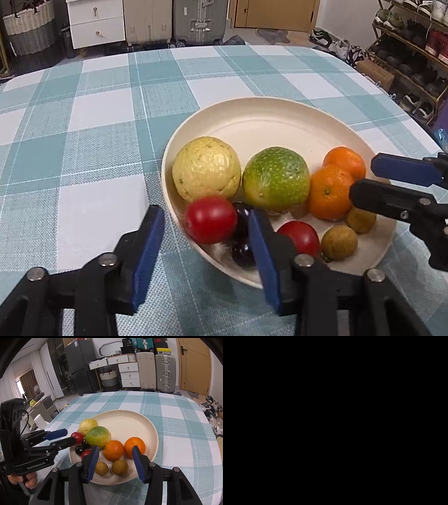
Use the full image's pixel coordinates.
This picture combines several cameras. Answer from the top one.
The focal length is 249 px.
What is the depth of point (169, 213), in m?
0.179
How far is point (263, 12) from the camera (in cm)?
194.3
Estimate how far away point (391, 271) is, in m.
0.140
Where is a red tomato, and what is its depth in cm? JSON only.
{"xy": [209, 219], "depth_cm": 13.0}
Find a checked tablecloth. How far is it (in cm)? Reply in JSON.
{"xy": [51, 138], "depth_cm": 22.9}
